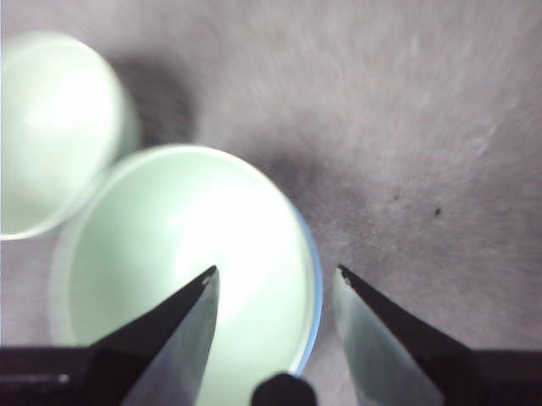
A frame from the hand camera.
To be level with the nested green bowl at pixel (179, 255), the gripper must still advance 9.6 cm.
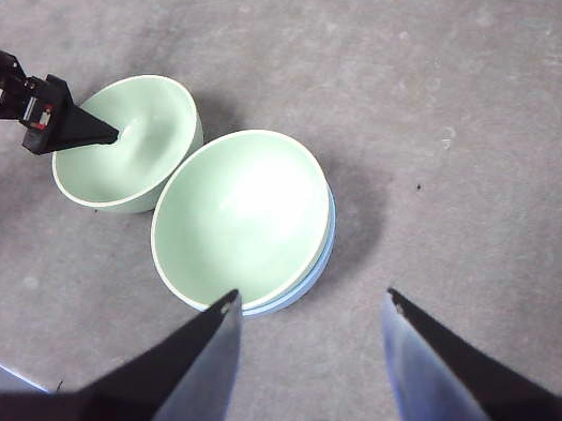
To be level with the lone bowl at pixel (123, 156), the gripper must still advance 33.2 cm.
